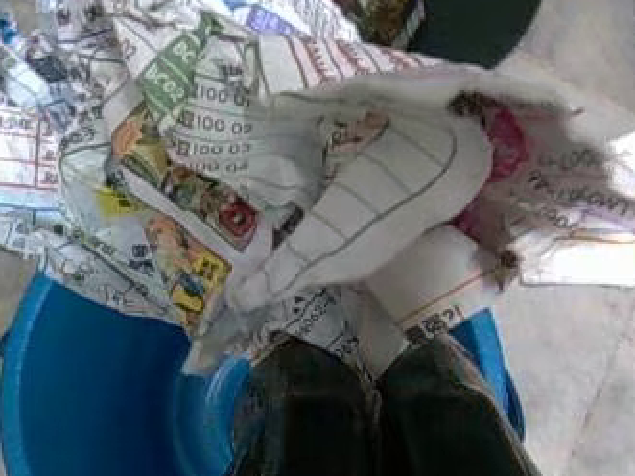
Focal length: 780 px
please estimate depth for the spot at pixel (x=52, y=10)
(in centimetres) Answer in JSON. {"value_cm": 11.0}
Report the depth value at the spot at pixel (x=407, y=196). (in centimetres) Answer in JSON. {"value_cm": 7.7}
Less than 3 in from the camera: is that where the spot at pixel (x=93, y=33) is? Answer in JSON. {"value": false}
